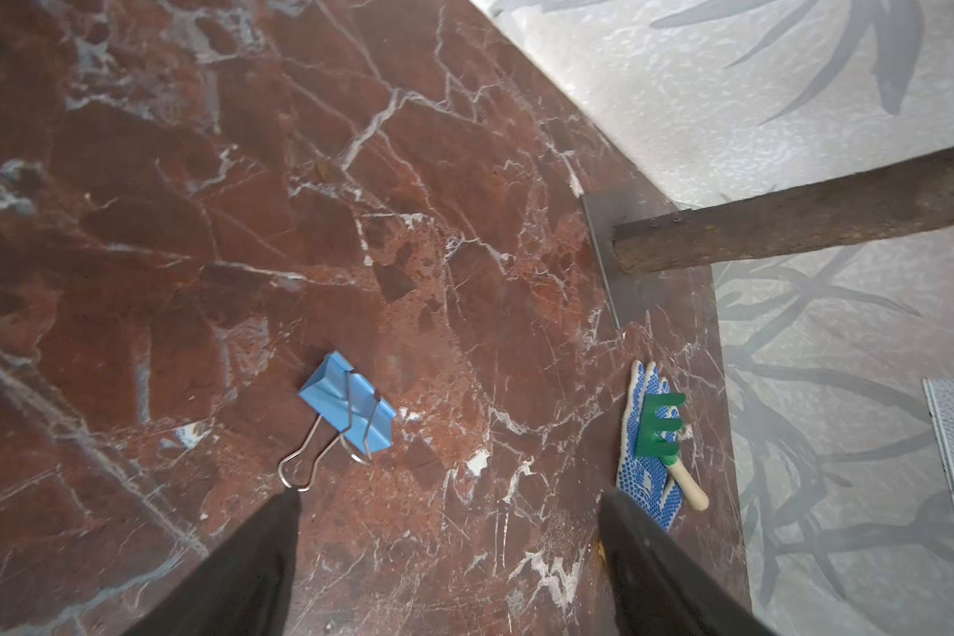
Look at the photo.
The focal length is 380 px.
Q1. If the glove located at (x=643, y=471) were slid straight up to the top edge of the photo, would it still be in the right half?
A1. yes

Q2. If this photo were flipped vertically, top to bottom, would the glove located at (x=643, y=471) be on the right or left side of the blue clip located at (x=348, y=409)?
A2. right

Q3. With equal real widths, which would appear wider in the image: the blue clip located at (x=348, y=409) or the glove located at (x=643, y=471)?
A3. the blue clip

